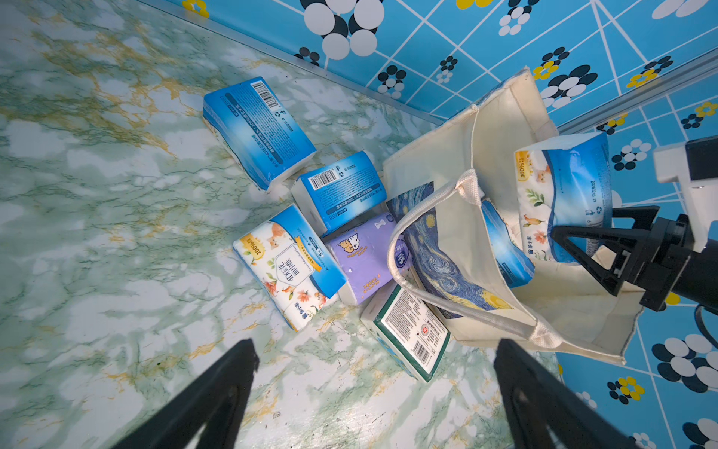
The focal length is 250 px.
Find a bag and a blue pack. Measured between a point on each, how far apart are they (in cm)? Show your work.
Bag: at (559, 314), depth: about 36.4 cm
Blue pack: at (245, 114), depth: about 34.7 cm
Offset in the image plane: about 52.0 cm
Depth offset = 36.4 - 34.7 = 1.7 cm
Total distance = sqrt(offset in the image plane^2 + depth offset^2) = sqrt(52.0^2 + 1.7^2) = 52.0 cm
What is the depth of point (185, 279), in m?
0.322
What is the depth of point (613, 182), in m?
0.693
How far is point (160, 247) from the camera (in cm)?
31.7
